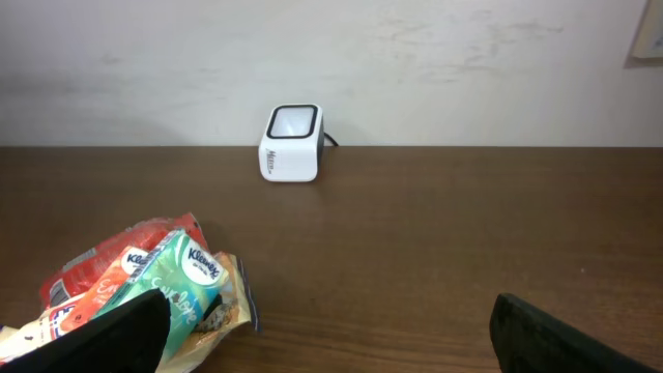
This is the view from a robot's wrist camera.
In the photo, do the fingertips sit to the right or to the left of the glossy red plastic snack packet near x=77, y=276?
right
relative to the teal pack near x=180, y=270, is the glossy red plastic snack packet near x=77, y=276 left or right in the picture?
left
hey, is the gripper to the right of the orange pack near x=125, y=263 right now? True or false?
True
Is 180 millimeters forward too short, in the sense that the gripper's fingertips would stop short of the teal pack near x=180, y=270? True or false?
False
